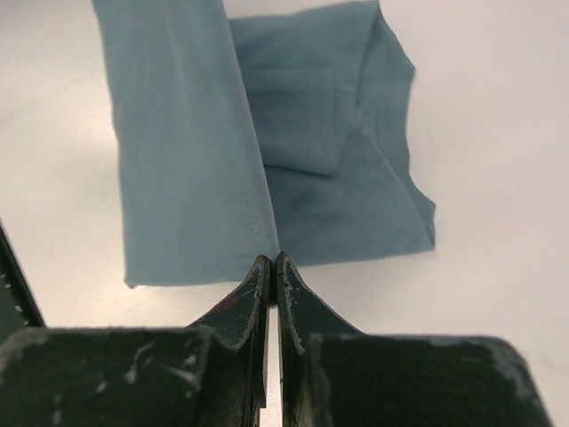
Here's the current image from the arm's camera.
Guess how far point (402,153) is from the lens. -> 33.4 centimeters.
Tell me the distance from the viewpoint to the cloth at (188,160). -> 29.9 centimeters.
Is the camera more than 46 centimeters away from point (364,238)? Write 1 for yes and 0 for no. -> 0
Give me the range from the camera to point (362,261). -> 32.1 centimeters.
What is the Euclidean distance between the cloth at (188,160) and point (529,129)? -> 33.5 centimeters.
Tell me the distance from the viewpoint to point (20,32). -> 33.6 centimeters.
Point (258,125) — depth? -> 32.7 centimeters.
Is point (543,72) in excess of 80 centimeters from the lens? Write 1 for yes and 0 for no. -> 0
